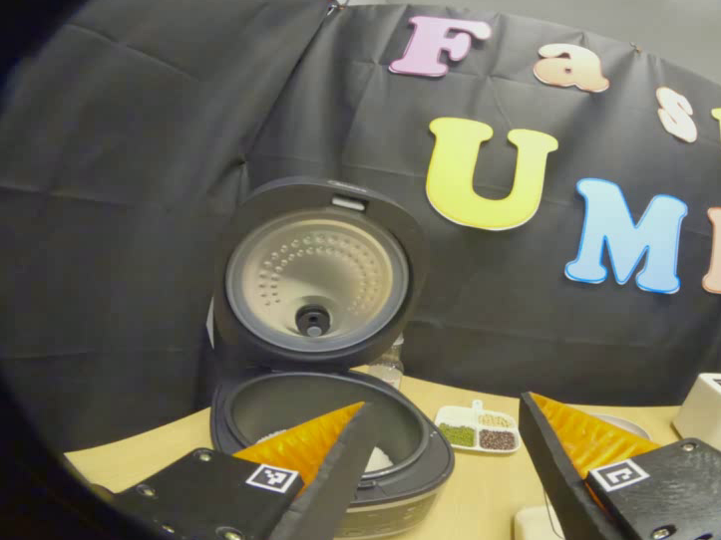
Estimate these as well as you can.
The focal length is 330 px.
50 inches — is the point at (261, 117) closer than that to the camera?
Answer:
yes
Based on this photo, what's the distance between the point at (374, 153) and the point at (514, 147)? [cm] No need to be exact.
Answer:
Straight line: 40 centimetres.
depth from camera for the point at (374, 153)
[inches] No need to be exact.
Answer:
33 inches.
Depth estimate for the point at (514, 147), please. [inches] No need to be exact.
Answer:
Depth: 30 inches.
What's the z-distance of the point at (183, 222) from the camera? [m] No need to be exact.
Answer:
I'd estimate 0.75 metres.
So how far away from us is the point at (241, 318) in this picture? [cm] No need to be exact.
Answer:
I'd estimate 36 centimetres.
